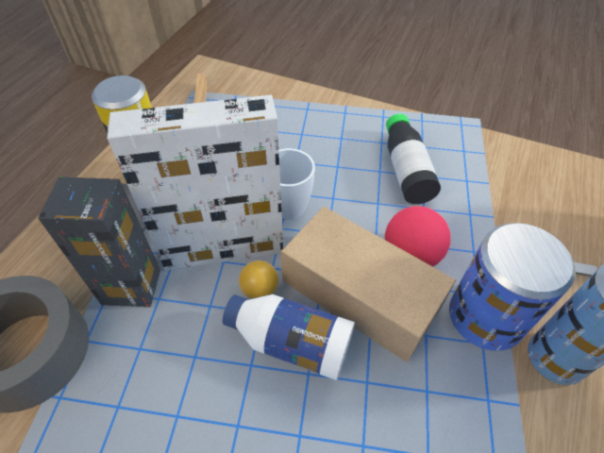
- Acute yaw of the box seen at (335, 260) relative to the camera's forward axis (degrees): 54 degrees
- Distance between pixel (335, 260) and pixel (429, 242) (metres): 0.094 meters
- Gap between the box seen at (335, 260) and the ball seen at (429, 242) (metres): 0.005 meters
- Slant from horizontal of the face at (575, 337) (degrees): 90 degrees
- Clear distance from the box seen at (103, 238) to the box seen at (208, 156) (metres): 0.004 meters
